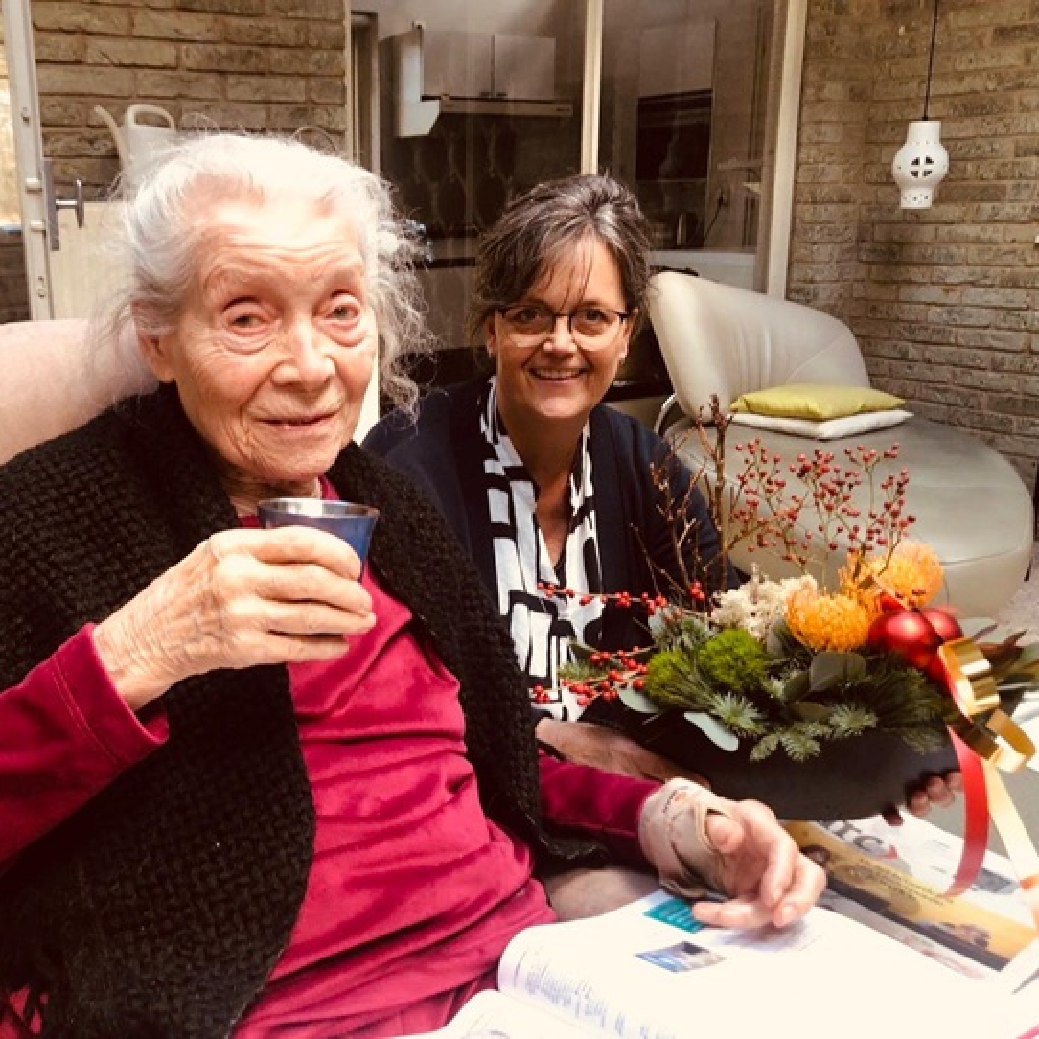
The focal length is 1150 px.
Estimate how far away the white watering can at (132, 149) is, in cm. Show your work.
Edges: (97, 118), (174, 119)
True size ≈ 22.2 cm
Apparent size = sqrt((174 - 97)^2 + (119 - 118)^2) = 77 px
Depth = focal length * true size / apparent size = 1150 * 22.2 / 77 = 331.6 cm
